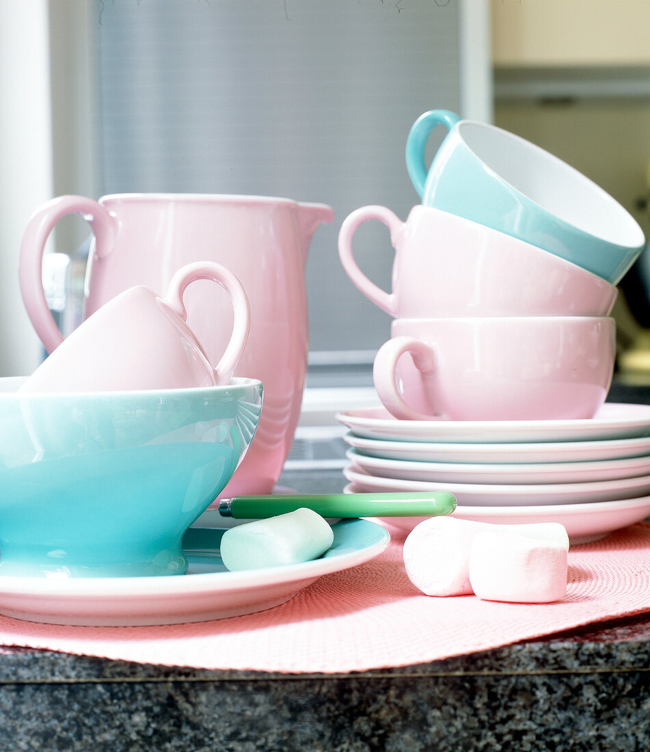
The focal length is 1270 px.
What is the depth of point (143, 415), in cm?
42.7
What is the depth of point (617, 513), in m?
0.511
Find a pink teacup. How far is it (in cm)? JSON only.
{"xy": [469, 271], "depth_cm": 55.4}
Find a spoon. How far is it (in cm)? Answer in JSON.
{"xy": [342, 504], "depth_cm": 48.8}
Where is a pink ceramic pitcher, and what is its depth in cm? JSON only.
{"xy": [180, 243], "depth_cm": 54.8}
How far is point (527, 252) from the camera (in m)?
0.545
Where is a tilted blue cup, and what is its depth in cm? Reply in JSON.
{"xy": [523, 193], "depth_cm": 60.2}
